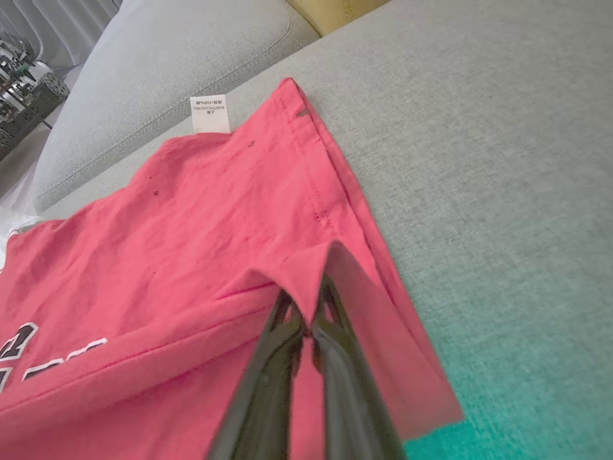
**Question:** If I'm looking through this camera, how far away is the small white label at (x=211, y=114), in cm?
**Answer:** 23.2 centimetres

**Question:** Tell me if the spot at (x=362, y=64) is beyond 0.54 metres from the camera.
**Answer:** no

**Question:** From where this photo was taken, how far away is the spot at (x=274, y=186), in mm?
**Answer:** 172 millimetres

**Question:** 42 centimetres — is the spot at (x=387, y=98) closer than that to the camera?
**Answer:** yes

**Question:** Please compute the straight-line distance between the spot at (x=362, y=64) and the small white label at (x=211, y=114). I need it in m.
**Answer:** 0.112 metres

